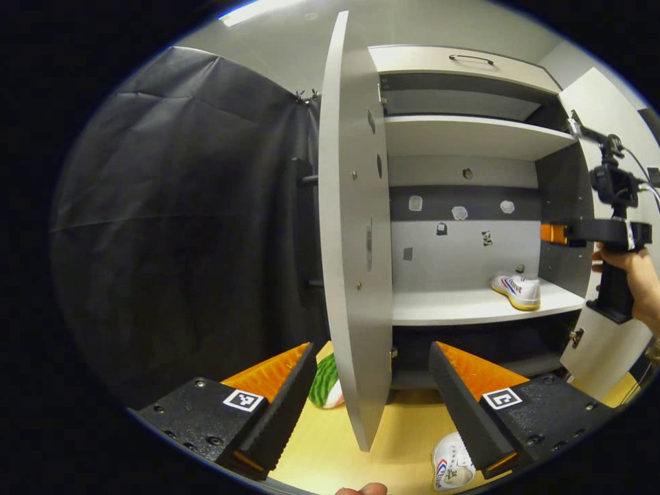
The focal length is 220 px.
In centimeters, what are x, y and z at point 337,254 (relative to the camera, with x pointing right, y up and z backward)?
(0.5, -0.6, -15.1)

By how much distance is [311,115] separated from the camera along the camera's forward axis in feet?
3.123

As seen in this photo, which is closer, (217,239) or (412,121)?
(412,121)

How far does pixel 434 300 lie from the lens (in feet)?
1.543

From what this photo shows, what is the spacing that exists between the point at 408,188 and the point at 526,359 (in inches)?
25.19

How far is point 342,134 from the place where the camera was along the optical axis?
14.8 centimetres

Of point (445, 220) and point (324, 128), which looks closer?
point (324, 128)

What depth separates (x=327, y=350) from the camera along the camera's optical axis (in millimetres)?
763

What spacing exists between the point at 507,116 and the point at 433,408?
102.3 cm

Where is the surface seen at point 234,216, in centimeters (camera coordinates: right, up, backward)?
(-31.5, 11.1, -66.3)

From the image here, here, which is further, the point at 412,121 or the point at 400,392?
the point at 400,392

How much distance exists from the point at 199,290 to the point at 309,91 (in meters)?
1.216

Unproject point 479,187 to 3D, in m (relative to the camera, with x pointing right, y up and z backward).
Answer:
(0.395, 0.191, -0.474)

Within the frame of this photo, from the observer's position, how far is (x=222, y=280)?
0.611 metres

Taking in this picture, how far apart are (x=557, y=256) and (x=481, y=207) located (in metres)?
0.285

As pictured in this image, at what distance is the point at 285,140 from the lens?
863mm

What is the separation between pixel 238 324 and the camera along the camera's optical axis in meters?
0.630

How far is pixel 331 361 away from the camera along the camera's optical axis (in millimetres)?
595

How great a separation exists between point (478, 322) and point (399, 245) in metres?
0.307

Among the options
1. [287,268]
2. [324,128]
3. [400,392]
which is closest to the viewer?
[324,128]

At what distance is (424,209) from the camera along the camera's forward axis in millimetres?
531

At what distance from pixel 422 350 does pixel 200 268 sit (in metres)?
0.696

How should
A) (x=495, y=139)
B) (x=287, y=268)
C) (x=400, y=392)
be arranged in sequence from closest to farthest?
(x=495, y=139), (x=400, y=392), (x=287, y=268)
